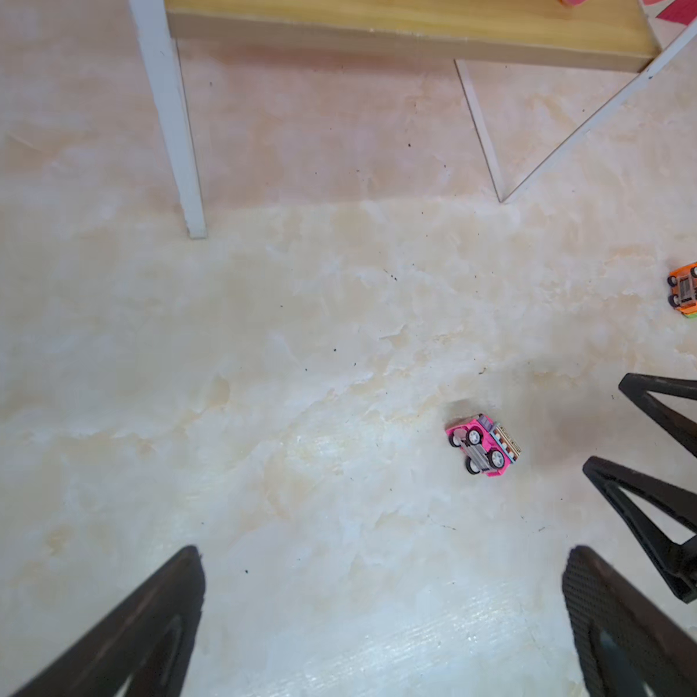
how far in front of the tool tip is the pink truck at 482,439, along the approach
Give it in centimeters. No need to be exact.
17cm

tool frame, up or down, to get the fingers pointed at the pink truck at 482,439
down

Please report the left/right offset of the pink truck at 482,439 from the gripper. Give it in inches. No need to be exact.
3in right

